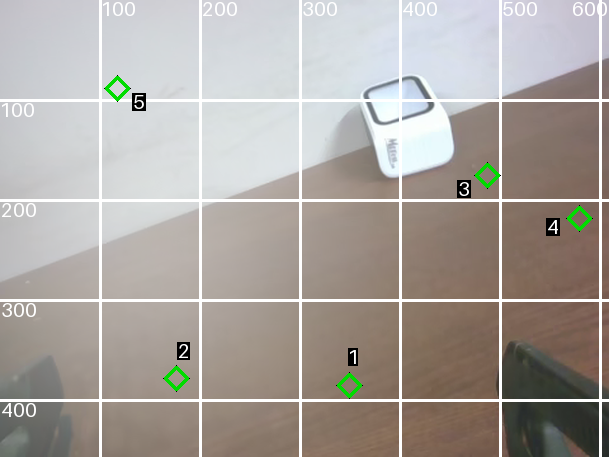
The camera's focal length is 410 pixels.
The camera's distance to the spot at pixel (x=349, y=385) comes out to 290 millimeters.
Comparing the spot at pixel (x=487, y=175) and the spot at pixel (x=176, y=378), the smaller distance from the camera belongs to the spot at pixel (x=176, y=378).
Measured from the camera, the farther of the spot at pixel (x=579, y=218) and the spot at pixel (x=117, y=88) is the spot at pixel (x=117, y=88).
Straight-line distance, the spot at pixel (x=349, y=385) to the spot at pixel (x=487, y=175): 295 millimeters.
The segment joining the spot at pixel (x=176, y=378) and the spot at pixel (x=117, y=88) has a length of 402 millimeters.
